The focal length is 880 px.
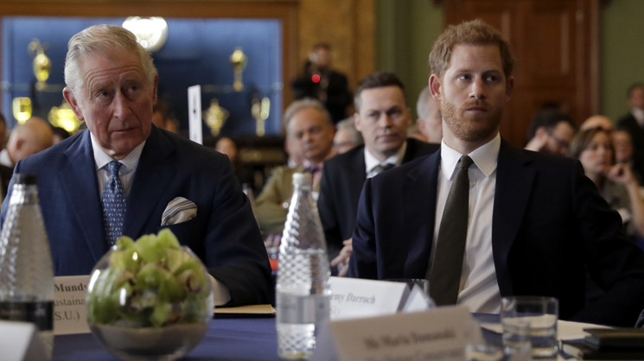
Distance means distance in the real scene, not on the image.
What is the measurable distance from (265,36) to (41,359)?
35.0 ft

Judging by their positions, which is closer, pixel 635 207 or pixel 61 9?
pixel 635 207

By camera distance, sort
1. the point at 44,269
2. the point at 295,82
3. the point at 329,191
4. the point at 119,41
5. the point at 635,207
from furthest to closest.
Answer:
the point at 295,82 → the point at 635,207 → the point at 329,191 → the point at 119,41 → the point at 44,269

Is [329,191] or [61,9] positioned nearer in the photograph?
[329,191]

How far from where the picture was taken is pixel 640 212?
536 centimetres

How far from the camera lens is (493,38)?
8.33 feet

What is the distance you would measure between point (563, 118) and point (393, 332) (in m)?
5.81

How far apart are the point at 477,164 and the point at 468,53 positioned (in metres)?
0.34

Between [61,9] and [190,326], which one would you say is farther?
[61,9]

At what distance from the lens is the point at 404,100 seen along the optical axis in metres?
4.61

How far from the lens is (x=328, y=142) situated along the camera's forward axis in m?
5.98

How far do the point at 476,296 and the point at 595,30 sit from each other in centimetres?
953

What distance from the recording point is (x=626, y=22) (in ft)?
36.7

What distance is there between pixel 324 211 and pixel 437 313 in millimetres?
2962

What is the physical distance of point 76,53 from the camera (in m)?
2.26

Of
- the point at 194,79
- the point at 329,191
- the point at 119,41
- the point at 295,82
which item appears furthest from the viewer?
the point at 194,79

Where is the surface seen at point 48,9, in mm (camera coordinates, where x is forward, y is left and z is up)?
(10766, 3364, 2113)

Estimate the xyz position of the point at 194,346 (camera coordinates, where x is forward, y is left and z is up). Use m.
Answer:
(1.37, 0.20, -0.26)

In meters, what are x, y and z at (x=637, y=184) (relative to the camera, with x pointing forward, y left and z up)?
(5.73, -2.06, -0.03)

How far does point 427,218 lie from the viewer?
7.94ft

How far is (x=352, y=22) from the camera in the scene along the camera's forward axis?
35.0 feet

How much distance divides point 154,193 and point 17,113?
372 inches

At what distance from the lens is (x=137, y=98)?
228 cm
